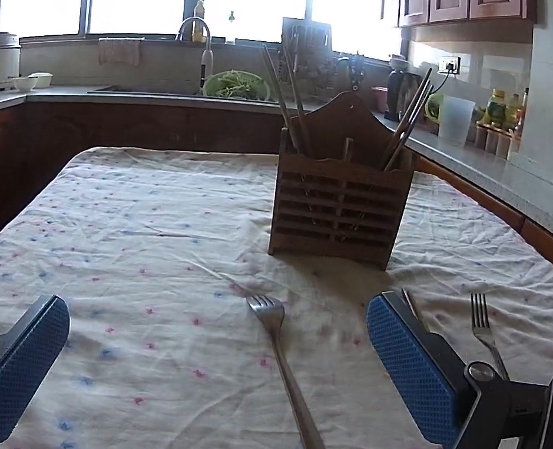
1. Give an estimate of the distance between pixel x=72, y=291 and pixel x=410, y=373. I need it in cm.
Approximately 28.8 centimeters
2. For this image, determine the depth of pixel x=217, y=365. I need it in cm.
Approximately 24.4 centimeters
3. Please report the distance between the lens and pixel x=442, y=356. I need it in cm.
Approximately 8.1 centimeters
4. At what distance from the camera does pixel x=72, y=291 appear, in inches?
Approximately 11.0 inches
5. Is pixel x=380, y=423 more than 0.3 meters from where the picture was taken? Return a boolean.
False
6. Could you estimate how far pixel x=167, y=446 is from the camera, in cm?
Approximately 17.5 centimeters
